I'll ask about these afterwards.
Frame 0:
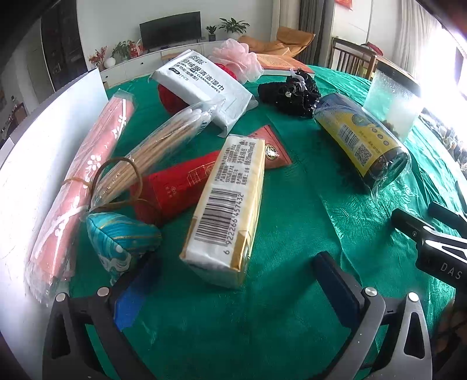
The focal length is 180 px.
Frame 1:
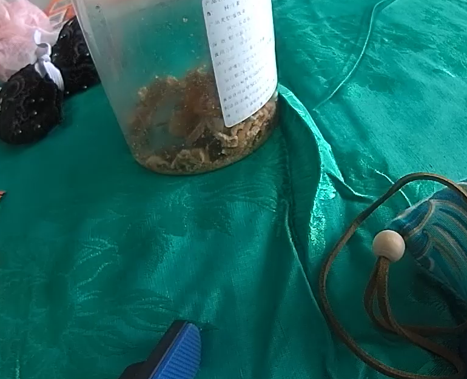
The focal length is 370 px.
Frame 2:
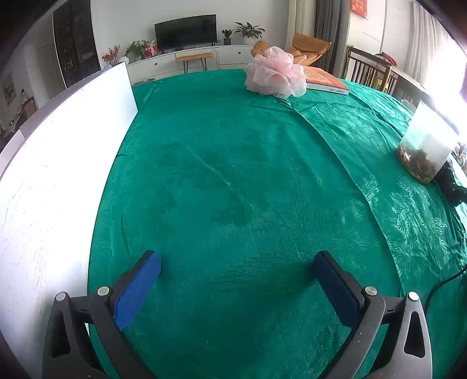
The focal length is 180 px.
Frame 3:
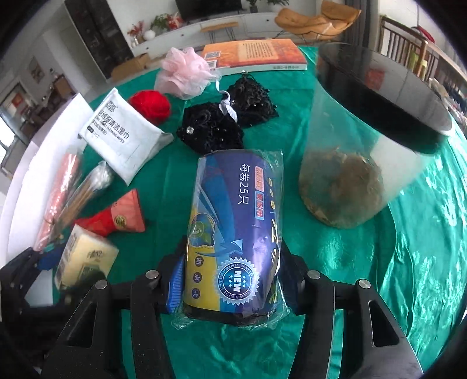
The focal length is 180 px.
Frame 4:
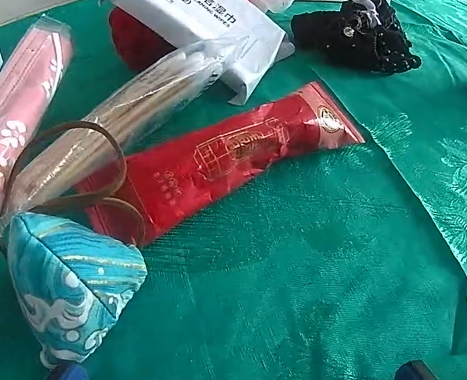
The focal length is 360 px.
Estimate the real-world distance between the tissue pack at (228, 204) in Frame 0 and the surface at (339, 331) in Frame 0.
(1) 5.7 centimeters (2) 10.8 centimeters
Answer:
(2)
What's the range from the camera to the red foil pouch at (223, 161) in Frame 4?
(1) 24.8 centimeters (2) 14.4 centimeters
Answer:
(2)
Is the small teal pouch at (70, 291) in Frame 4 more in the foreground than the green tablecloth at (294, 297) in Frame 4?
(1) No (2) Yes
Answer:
(2)
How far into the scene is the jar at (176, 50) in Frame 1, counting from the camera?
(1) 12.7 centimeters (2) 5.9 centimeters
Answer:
(1)
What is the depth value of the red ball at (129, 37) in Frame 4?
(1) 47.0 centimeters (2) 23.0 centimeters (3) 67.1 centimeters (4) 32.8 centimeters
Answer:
(2)
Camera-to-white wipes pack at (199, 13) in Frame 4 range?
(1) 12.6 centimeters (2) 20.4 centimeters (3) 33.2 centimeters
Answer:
(2)
